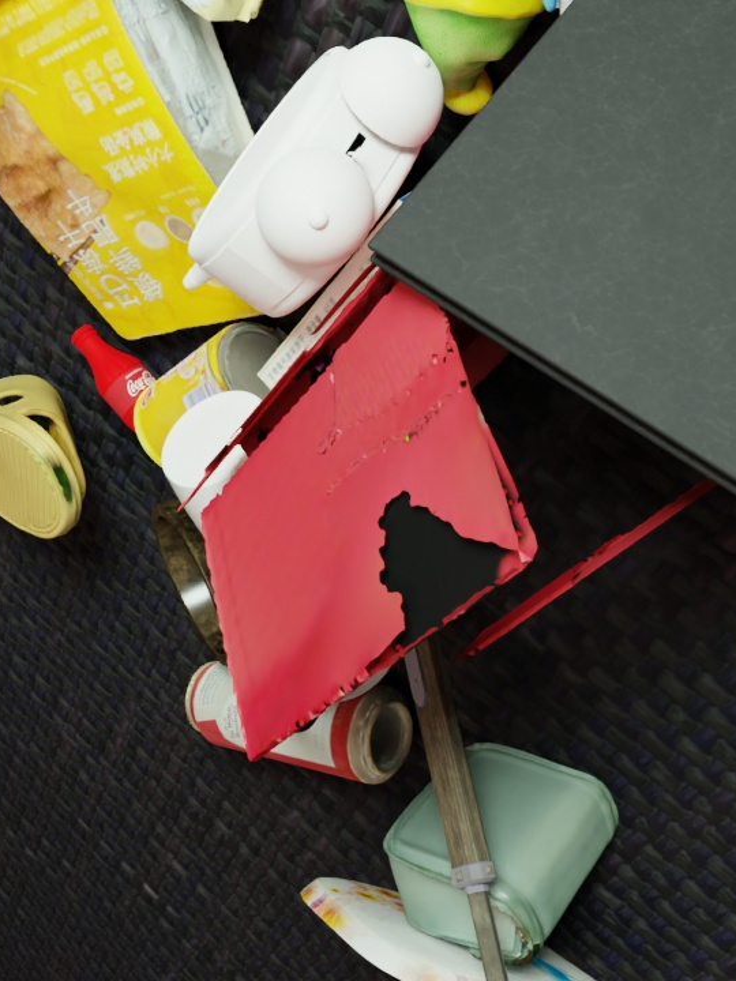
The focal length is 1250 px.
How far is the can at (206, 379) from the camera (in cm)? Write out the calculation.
Opposite edges: (135, 433), (284, 334)
Physical size ≈ 11.2 cm
Apparent size = √((284 − 135)² + (433 − 334)²) = 179 px
Depth = focal length × physical size ÷ apparent size = 1250 × 11.2 ÷ 179 = 78.2 cm
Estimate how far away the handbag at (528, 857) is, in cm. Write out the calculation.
Opposite edges: (549, 760), (434, 936)
Physical size ≈ 13.1 cm
Apparent size = √((549 − 434)² + (936 − 760)²) = 210 px
Depth = focal length × physical size ÷ apparent size = 1250 × 13.1 ÷ 210 = 78.0 cm
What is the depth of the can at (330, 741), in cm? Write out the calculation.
Opposite edges: (184, 705), (414, 737)
Physical size ≈ 16.5 cm
Apparent size = √((414 − 184)² + (737 − 705)²) = 232 px
Depth = focal length × physical size ÷ apparent size = 1250 × 16.5 ÷ 232 = 88.9 cm
